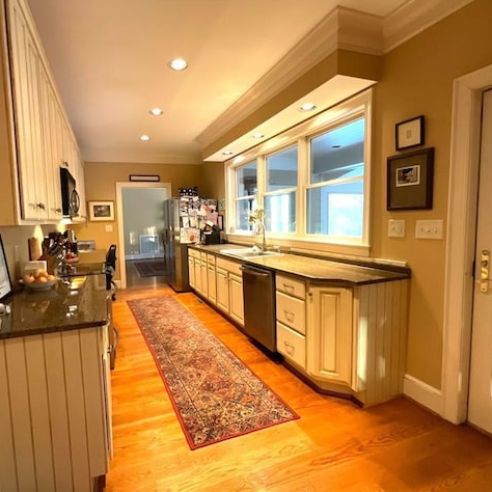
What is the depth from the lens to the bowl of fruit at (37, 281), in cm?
207.0
